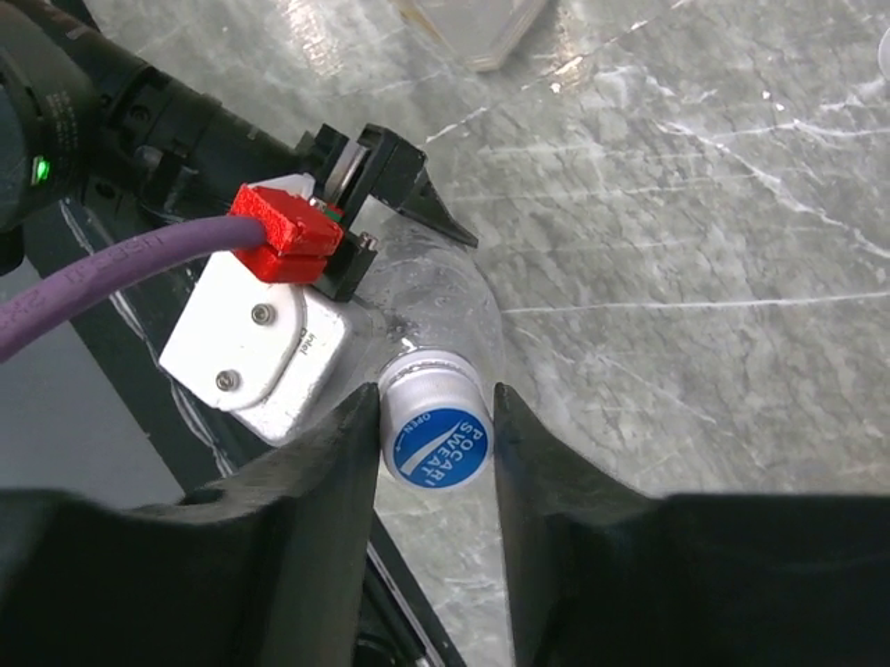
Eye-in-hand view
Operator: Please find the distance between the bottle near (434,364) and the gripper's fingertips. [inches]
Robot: about 0.5 inches
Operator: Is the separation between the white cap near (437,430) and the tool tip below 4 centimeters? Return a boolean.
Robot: true
